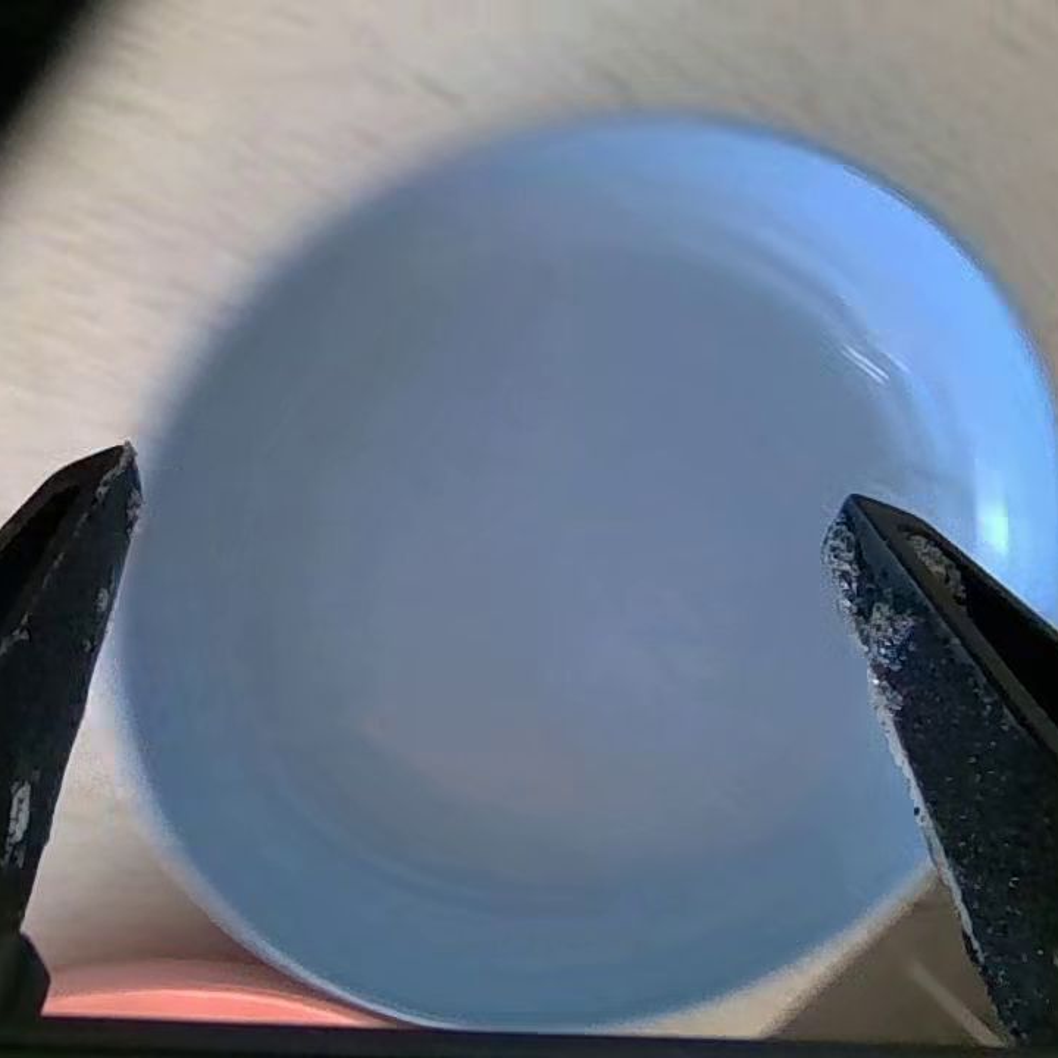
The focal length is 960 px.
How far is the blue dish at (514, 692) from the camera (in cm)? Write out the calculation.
True span ~ 21.1 cm
Endpoints: (345, 996), (818, 150)
Apparent span = sqrt((818 - 345)**2 + (996 - 150)**2) = 969 px
Distance from the camera = focal length * true span / apparent span = 960 * 21.1 / 969 = 20.9 cm
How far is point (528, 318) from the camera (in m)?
0.198
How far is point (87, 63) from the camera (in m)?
0.174
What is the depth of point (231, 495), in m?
0.202
